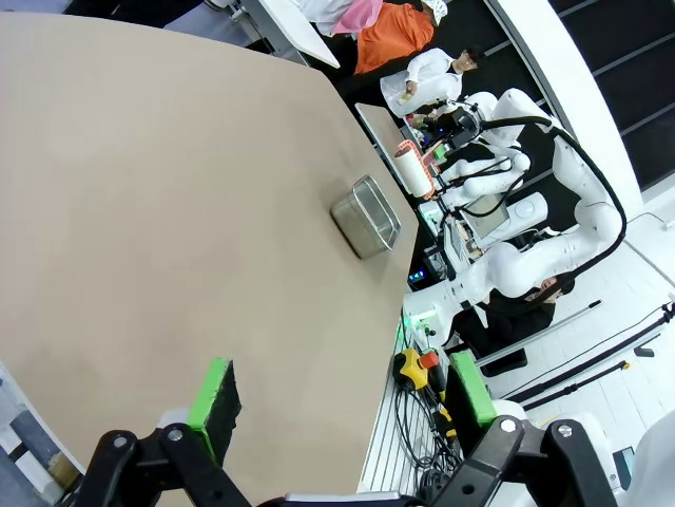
Depth estimate for the table near x=157, y=211, please. Give it in m. Digits only. -> 0.31
How far does the table near x=157, y=211 sit from the spot at pixel x=551, y=56 in m? Digits only. -> 4.71
which is nearer, the spot at pixel x=275, y=38 or the spot at pixel x=551, y=56 -> spot at pixel x=275, y=38
What distance is the spot at pixel x=457, y=230 from the camera at in m? Digits only. -> 2.64
how far apart the spot at pixel x=275, y=38 and the spot at pixel x=151, y=210
Give it in m. Digits only. -> 1.10
Please report the distance between the lens and the spot at pixel x=151, y=210. Give it in m. Digits only. -> 0.30
Which is nearer to us in this shot, the spot at pixel x=528, y=139 or the spot at pixel x=546, y=267? -> spot at pixel x=546, y=267
